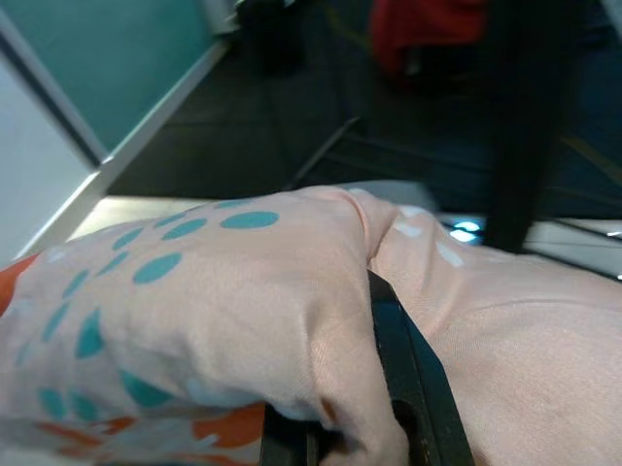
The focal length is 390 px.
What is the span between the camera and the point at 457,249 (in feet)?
0.446

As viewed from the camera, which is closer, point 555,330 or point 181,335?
point 181,335

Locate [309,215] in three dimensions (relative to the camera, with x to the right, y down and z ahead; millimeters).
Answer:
(-1, -3, 91)

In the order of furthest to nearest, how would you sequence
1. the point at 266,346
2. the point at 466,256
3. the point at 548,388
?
the point at 466,256 > the point at 548,388 > the point at 266,346

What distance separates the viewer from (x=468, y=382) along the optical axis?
0.091 m

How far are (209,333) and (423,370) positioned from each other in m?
0.038

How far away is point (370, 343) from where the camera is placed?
66 millimetres

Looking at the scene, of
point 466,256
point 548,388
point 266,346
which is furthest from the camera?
point 466,256

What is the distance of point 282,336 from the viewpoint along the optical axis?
6.1cm

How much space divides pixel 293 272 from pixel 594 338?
7.4cm

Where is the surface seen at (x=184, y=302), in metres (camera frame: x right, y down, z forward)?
(-0.023, 0.013, 0.071)

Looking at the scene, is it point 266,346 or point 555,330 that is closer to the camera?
point 266,346

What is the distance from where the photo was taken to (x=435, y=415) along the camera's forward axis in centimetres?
6.4

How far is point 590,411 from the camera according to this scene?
0.266 feet

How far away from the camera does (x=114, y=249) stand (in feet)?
0.412

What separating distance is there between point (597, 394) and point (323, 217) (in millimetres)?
69

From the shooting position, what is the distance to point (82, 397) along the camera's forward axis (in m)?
0.105

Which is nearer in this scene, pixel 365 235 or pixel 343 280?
pixel 343 280

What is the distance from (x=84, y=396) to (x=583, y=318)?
0.129 m

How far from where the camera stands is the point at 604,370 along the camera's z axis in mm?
86

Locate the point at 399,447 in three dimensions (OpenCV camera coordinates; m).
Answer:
(0.014, 0.034, 0.062)
